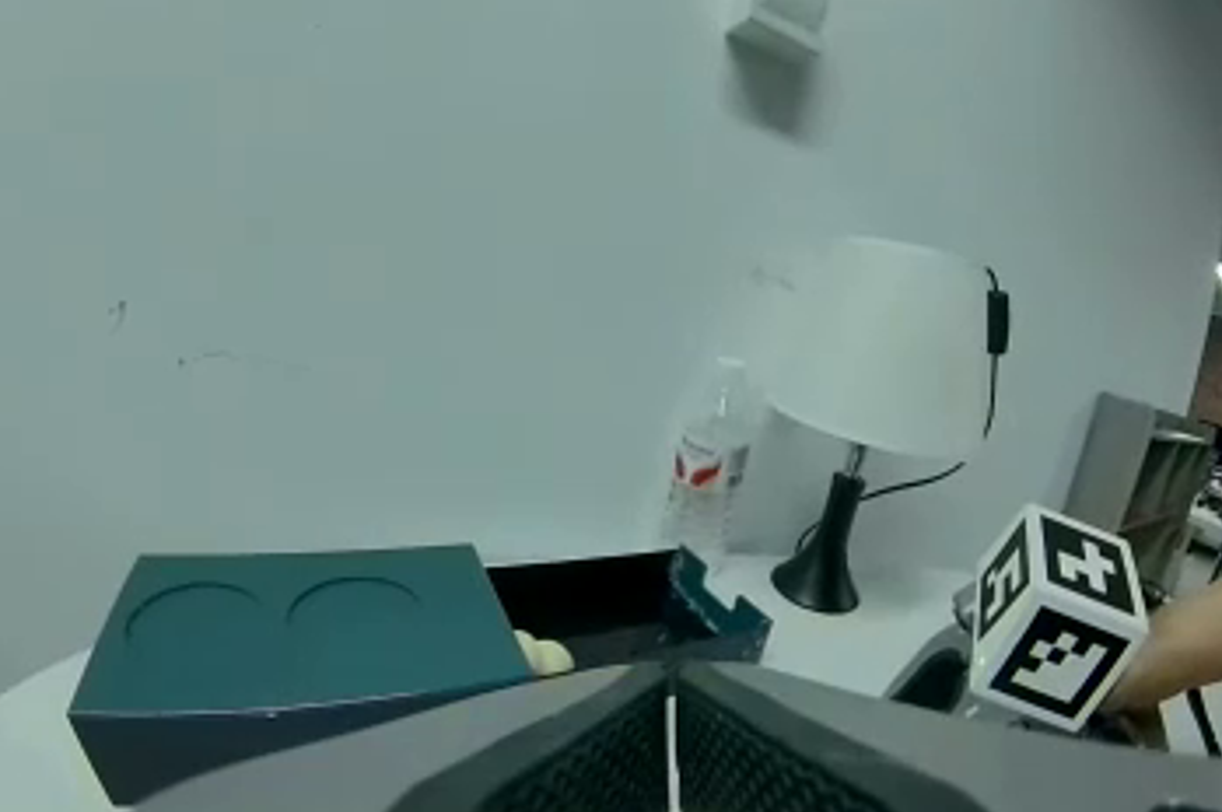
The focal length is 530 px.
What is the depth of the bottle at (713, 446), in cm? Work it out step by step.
Physical span: about 18.9 cm
Edges: (689, 546), (735, 359)
Span in the image = sqrt((735 - 689)^2 + (546 - 359)^2) = 193 px
Distance = focal length * physical span / span in the image = 530 * 18.9 / 193 = 51.9 cm
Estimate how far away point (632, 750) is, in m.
0.092
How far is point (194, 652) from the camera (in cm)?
21.2
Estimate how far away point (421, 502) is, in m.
0.447
